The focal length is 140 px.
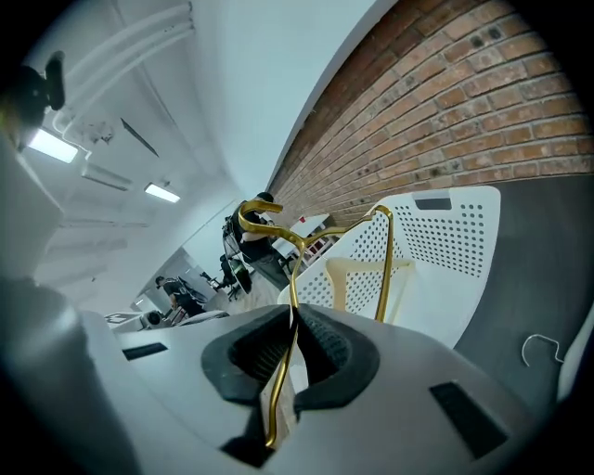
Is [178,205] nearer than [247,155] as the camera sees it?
No

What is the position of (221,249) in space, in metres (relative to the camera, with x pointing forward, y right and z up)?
(3.810, -2.105, -0.429)

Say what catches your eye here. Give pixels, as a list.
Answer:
- cream hanger (367, 265)

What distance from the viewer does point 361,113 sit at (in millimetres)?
491

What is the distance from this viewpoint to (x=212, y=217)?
3641mm

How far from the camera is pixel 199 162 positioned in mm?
2725

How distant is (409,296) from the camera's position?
0.28 m

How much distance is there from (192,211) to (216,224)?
79.4cm

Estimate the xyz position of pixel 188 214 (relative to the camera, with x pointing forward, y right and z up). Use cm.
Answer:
(343.7, -298.1, 55.9)

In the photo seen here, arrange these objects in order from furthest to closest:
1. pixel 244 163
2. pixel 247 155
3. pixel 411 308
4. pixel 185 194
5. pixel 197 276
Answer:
pixel 197 276, pixel 185 194, pixel 244 163, pixel 247 155, pixel 411 308

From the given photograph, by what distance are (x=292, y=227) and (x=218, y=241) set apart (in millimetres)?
2878

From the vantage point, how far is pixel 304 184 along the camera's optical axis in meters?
1.35

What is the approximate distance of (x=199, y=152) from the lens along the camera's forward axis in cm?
241.3

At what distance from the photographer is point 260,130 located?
97.8 cm

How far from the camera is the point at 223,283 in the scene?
3299 millimetres

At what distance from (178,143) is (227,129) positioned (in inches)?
50.99

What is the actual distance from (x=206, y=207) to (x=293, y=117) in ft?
12.60
